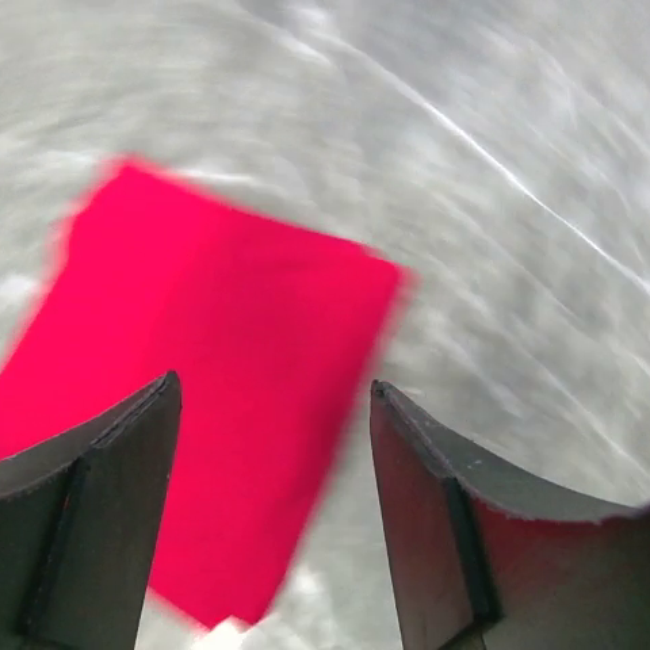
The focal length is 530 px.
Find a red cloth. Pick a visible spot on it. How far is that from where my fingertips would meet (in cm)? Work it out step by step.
Where the fingertips would meet: at (273, 391), depth ≈ 14.9 cm
Red cloth: at (264, 310), depth ≈ 32.1 cm
Ahead = object depth − fingertip depth = 32.1 − 14.9 = 17.2 cm
Right of the fingertips ≈ -1.2 cm
Down from the fingertips ≈ -2.8 cm
Total distance = √(ahead² + right² + down²) = √(17.2² + (-1.2)² + (-2.8)²) = 17.5 cm
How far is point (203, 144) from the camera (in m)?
0.363
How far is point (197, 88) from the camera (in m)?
0.375
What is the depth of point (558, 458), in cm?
28.4
